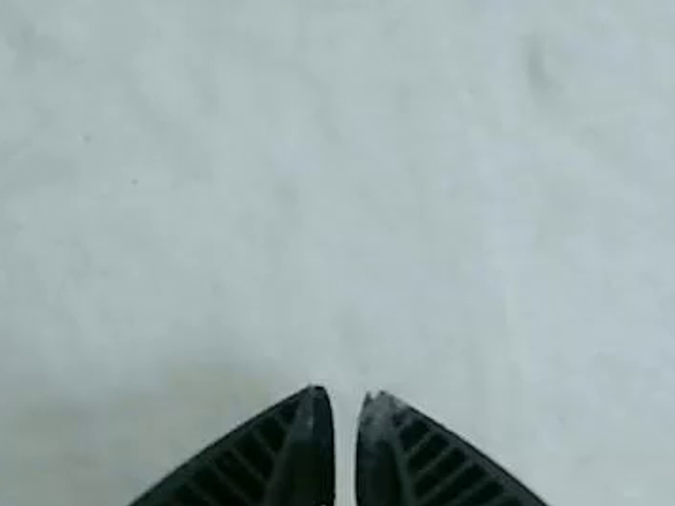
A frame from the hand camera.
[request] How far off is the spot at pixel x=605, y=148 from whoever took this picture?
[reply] 18.8 cm
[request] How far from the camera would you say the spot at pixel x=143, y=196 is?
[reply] 17.1 cm
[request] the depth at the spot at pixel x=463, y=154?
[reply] 18.3 cm
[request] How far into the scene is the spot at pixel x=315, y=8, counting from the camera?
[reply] 18.6 cm
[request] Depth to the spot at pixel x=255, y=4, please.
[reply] 18.4 cm
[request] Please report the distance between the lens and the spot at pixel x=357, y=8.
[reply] 18.7 cm
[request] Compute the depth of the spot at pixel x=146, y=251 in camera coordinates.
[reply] 16.9 cm
